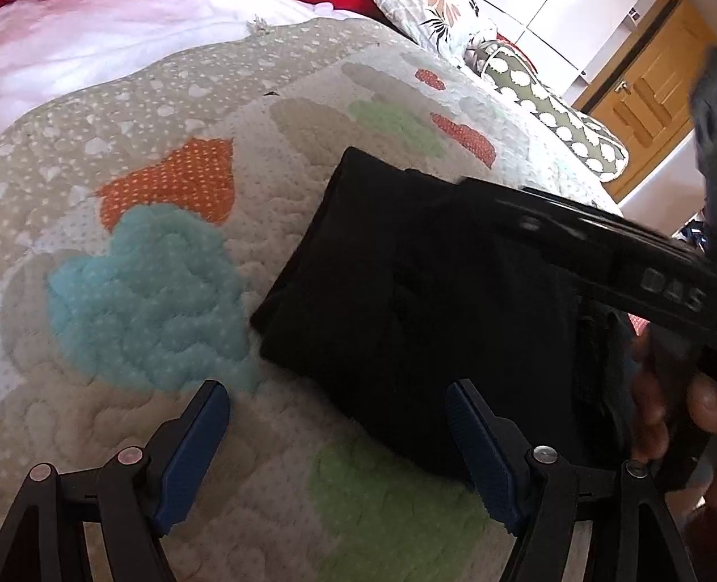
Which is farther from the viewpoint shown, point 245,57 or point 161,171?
point 245,57

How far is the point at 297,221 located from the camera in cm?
21.0

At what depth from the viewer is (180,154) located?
0.654 feet

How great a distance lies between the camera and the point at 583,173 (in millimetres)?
650

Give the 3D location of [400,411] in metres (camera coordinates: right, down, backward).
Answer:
(0.020, 0.056, -0.156)

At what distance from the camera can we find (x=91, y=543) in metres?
0.080

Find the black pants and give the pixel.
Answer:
[417, 302]

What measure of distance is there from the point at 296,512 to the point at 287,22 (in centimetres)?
59.0

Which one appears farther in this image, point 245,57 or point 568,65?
point 568,65

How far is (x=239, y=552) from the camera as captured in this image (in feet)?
0.348

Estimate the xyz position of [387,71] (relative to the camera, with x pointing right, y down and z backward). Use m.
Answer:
(0.046, -0.312, -0.429)

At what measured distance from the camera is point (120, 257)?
148 mm

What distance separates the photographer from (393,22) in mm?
610

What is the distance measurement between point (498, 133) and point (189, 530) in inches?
23.31

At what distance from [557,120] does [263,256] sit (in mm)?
784

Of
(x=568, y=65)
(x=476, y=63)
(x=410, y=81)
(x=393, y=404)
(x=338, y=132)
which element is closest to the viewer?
(x=393, y=404)

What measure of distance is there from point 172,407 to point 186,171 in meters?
0.146

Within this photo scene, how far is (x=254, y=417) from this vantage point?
14.0cm

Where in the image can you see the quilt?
(151, 177)
